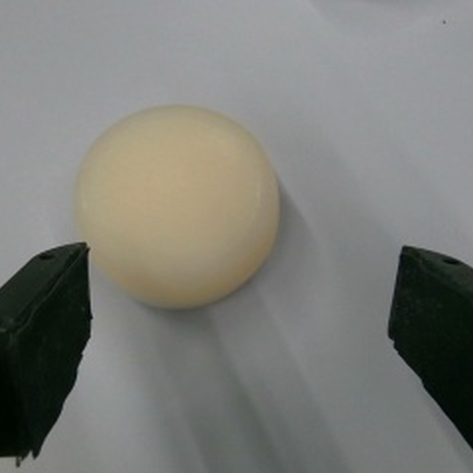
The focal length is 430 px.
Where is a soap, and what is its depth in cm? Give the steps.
Pixel: (176, 196)
Opposite edges: (75, 206), (278, 206)
Span in pixels = 278 - 75 = 203 px
True span ~ 6.5 cm
Depth = focal length * true span / span in pixels = 430 * 6.5 / 203 = 13.8 cm
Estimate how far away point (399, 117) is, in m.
0.176
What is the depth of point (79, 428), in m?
0.138
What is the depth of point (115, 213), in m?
0.133
